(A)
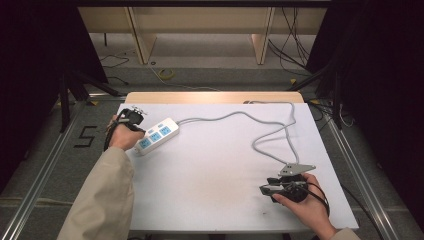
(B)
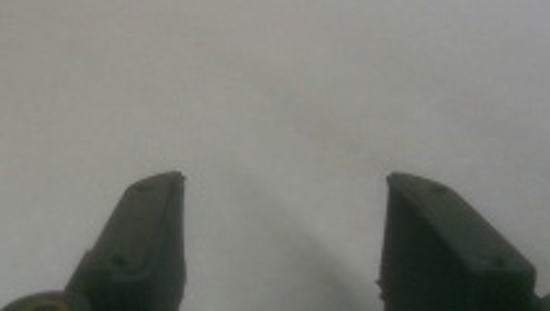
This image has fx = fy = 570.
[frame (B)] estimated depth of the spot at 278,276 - 13.9 centimeters.
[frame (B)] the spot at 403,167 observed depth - 15.2 centimeters.
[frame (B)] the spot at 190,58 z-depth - 17.1 centimeters.
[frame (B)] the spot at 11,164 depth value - 15.6 centimeters.
